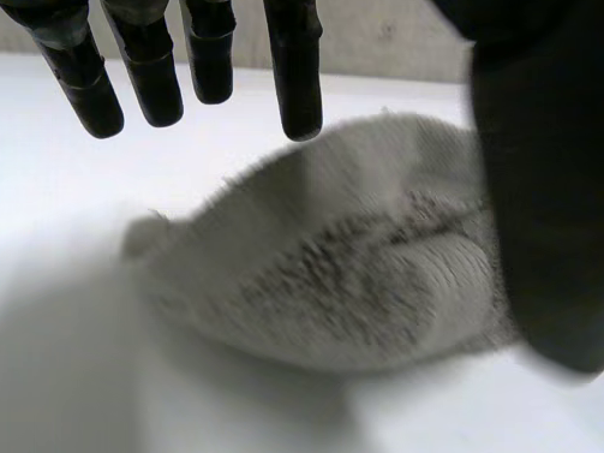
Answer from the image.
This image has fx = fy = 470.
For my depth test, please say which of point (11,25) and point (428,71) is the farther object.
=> Point (428,71)
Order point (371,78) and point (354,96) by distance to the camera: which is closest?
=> Point (354,96)
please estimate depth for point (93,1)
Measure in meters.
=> 0.630 m
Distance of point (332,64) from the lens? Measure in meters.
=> 0.776 m
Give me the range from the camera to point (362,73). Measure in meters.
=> 0.799 m
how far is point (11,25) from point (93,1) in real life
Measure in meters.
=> 0.106 m
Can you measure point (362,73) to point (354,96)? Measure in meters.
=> 0.162 m
